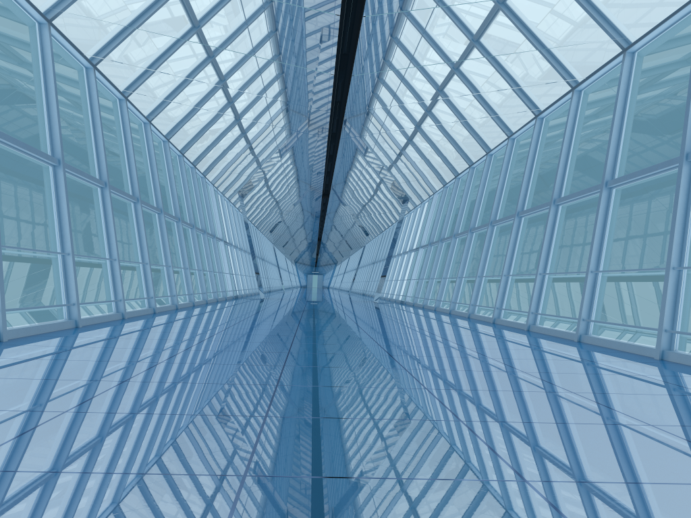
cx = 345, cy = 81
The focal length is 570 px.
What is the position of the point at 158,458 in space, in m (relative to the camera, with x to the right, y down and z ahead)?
(-0.71, 1.44, 2.18)

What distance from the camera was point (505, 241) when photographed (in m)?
28.1

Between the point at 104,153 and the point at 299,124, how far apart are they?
3671 mm

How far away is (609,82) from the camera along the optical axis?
39.7 m

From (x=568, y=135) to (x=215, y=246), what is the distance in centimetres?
1481

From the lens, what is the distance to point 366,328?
909cm

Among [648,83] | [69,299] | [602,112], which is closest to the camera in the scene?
[69,299]

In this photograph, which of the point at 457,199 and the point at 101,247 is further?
the point at 457,199

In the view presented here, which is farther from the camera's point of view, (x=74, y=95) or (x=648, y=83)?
(x=648, y=83)

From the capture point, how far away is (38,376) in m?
3.86

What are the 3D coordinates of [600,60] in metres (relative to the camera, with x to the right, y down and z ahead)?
(4.39, -0.36, 9.82)

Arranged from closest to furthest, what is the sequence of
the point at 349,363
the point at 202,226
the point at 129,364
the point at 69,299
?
the point at 129,364, the point at 349,363, the point at 69,299, the point at 202,226

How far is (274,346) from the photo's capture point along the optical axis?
616 centimetres

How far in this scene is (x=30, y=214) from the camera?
96.6 feet

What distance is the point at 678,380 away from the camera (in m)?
4.65

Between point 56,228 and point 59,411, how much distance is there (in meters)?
53.5

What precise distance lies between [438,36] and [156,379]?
514 centimetres

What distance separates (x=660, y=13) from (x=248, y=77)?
6284 millimetres

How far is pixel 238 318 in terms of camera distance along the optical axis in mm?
10758

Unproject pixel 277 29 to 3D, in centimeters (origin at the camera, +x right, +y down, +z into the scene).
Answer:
(-87, -66, 732)

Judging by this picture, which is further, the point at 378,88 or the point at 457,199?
the point at 457,199

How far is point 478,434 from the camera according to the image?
270cm

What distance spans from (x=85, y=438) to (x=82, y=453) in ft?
0.76
